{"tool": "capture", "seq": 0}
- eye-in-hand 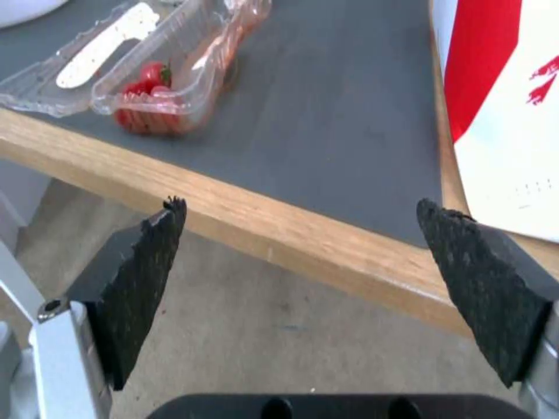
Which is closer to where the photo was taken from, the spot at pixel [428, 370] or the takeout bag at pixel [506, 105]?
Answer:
the takeout bag at pixel [506, 105]
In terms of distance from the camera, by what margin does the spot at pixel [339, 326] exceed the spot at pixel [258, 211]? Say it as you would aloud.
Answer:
seventy-six centimetres
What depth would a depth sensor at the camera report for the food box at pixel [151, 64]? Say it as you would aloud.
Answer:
twenty-three centimetres
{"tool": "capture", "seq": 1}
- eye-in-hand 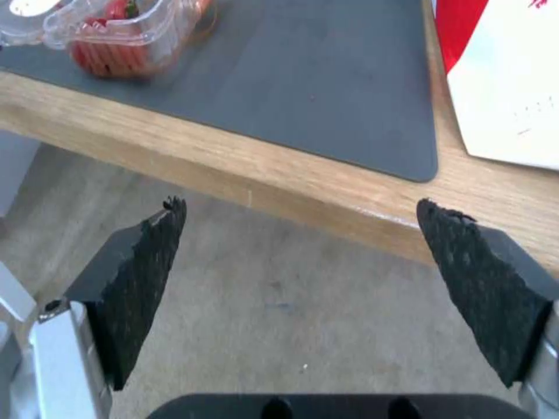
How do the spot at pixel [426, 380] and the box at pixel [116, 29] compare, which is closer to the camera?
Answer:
the box at pixel [116, 29]
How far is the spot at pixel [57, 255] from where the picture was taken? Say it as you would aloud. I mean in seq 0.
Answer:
one hundred one centimetres
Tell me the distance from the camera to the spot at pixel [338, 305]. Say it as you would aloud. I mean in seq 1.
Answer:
ninety-six centimetres
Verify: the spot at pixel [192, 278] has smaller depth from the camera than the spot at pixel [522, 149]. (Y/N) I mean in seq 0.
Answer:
N
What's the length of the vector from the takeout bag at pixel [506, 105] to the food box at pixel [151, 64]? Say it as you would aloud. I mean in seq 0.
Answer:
twenty-five centimetres
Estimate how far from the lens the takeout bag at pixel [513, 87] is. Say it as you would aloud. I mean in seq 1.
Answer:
sixteen centimetres
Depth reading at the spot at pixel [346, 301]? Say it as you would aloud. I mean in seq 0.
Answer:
one hundred one centimetres
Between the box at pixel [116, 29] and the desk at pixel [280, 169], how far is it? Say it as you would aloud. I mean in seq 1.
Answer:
twelve centimetres
